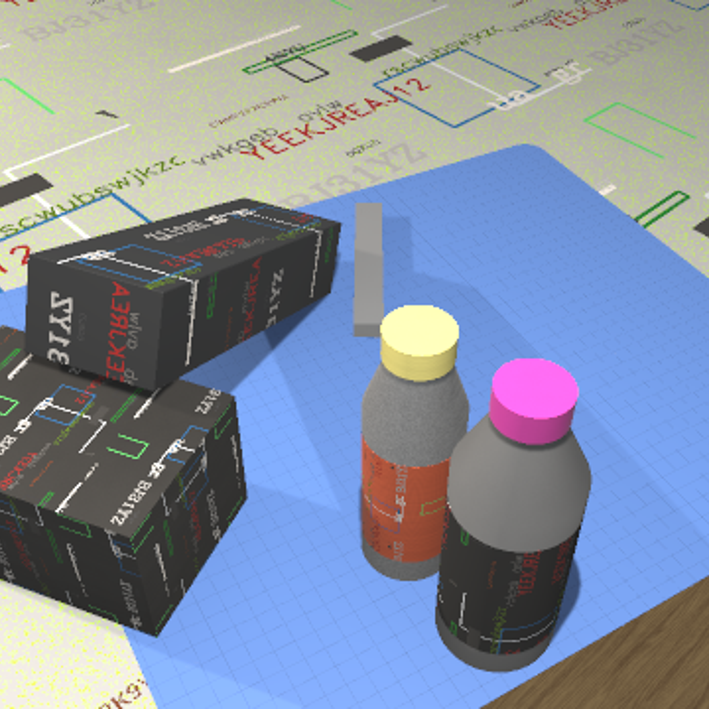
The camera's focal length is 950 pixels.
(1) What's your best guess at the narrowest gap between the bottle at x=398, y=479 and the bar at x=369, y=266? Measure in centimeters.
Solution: approximately 12.6 centimetres
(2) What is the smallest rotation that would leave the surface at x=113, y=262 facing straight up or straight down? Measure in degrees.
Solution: approximately 24 deg
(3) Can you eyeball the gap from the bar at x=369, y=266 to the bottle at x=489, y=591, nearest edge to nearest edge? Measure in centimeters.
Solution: approximately 16.9 centimetres
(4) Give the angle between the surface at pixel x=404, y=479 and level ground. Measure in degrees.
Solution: approximately 90 deg
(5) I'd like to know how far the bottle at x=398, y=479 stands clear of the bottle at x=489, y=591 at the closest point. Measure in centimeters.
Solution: approximately 0.7 centimetres
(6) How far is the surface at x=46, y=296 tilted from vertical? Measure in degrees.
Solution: approximately 24 deg
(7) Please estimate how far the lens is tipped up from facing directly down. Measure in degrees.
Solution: approximately 47 deg
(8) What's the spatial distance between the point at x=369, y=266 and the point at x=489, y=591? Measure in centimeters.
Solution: approximately 27.8 centimetres
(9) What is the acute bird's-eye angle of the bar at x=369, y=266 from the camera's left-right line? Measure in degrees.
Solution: approximately 89 deg
